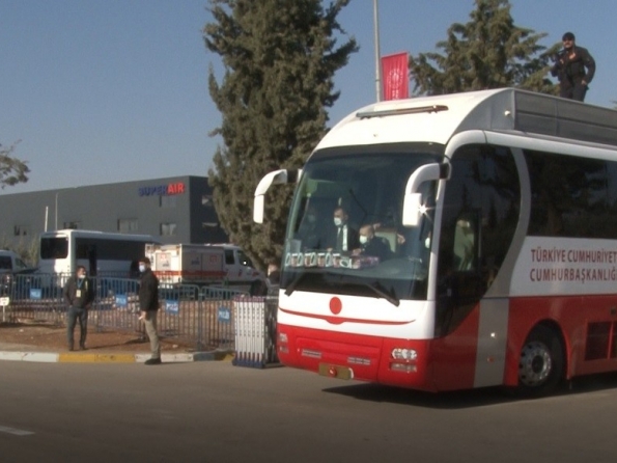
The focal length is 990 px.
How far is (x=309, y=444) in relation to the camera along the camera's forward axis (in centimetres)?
979

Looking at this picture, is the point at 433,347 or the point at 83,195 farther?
the point at 83,195

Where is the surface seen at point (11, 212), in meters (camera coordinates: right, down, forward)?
(-23.26, -1.51, 78.24)

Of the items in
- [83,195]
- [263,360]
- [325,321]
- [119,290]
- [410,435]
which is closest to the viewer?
[410,435]

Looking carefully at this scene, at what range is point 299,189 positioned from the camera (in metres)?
13.1

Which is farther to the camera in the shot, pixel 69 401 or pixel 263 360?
pixel 263 360

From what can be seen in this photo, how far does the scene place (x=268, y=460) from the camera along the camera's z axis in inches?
355

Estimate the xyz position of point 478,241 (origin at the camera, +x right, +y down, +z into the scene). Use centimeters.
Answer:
(209, 12, 1205)

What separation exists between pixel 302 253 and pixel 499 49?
68.5 feet

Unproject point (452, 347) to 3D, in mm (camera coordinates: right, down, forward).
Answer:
(1721, 1381, 11720)

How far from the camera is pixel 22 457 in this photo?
9003 mm

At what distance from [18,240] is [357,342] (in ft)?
222

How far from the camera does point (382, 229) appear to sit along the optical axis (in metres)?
11.8

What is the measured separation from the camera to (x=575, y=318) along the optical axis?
13333 mm

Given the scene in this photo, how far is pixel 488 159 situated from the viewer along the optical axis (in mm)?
12334

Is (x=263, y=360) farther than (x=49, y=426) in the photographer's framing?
Yes

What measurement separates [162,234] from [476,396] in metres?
56.9

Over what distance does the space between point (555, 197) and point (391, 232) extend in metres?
2.69

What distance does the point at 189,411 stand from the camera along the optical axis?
12.0 m

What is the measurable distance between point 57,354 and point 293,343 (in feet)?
27.0

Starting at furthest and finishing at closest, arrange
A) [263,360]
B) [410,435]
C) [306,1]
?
[306,1] > [263,360] > [410,435]

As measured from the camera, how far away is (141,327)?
848 inches

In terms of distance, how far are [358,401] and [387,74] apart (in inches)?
401
